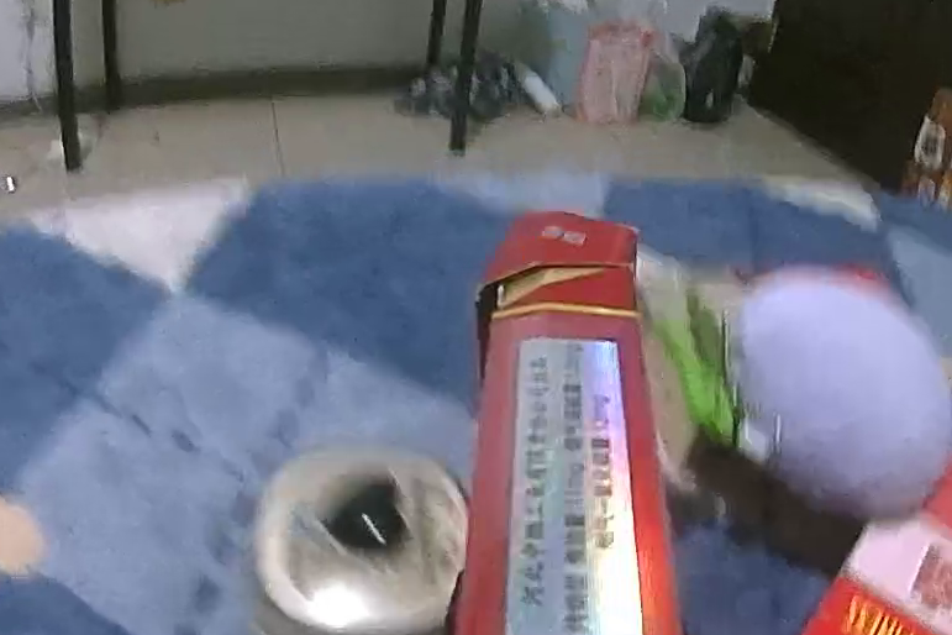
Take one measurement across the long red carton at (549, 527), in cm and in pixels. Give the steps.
True size ≈ 2.4 cm
Edge pixels: (469, 527), (669, 527)
Apparent size = 669 - 469 = 200 px
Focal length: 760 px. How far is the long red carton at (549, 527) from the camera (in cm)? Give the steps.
Depth = focal length * true size / apparent size = 760 * 2.4 / 200 = 9.1 cm
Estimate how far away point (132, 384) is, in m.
0.18
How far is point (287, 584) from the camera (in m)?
0.13
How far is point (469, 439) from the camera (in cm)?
19.3
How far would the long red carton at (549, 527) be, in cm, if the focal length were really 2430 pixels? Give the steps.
Depth = focal length * true size / apparent size = 2430 * 2.4 / 200 = 29.2 cm
